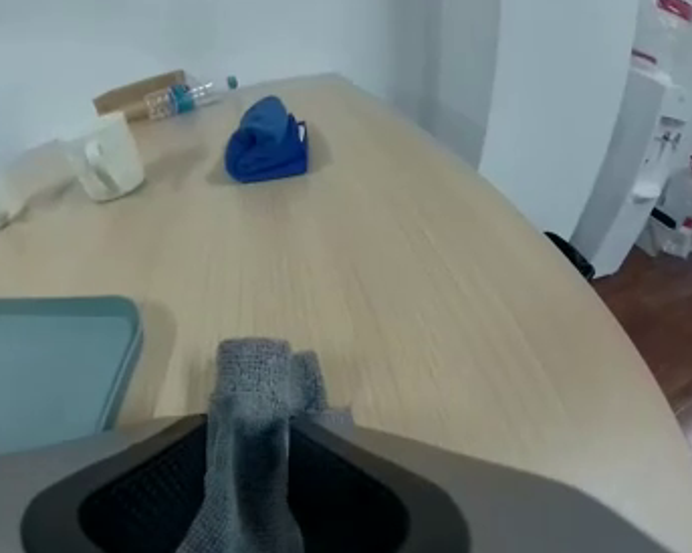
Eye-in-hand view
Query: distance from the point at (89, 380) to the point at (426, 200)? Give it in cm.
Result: Somewhere around 28.8 cm.
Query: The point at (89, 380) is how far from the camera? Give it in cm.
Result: It's 13.0 cm away.
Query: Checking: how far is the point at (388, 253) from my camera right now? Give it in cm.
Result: About 21.9 cm.
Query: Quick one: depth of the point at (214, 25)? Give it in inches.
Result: Roughly 22.9 in from the viewpoint.
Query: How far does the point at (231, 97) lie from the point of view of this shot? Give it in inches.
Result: Depth: 24.0 in.
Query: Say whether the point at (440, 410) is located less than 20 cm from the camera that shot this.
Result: Yes.
